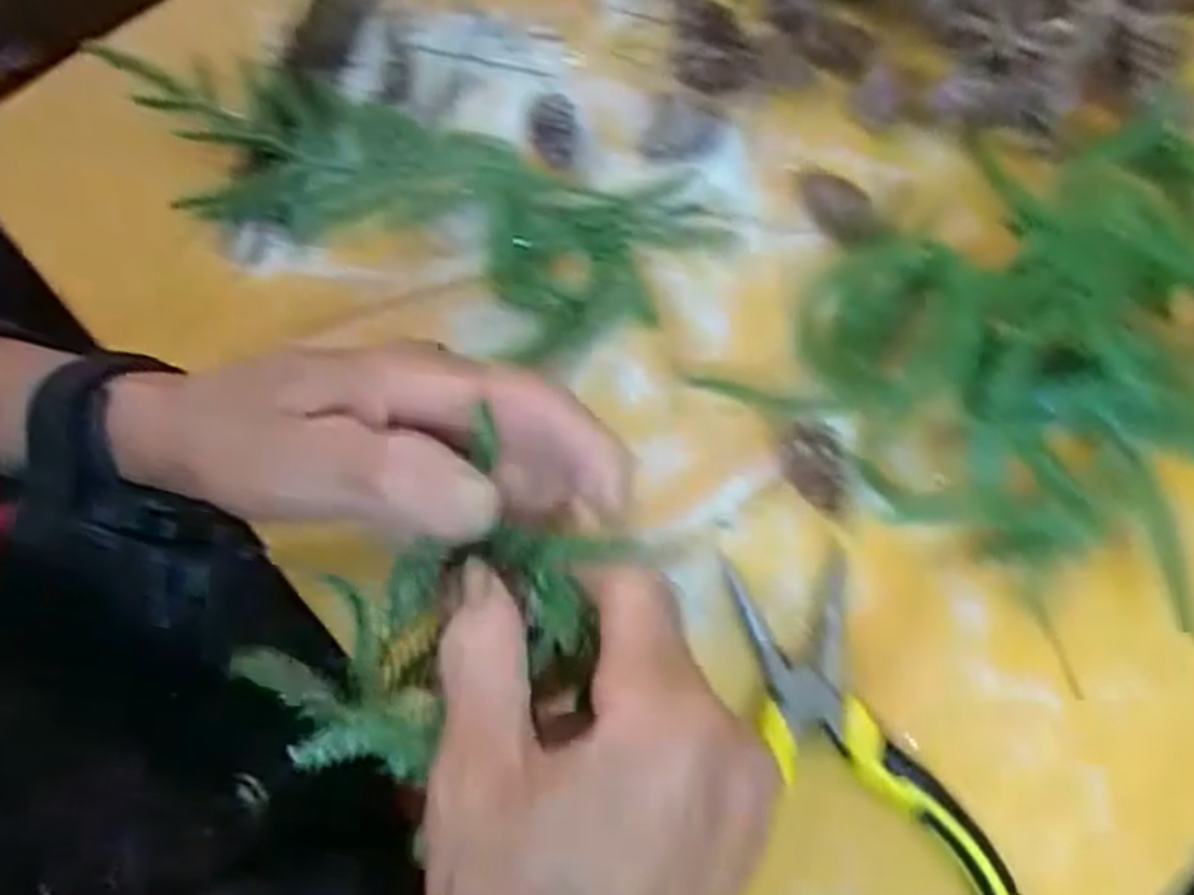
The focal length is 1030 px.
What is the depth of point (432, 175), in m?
0.435
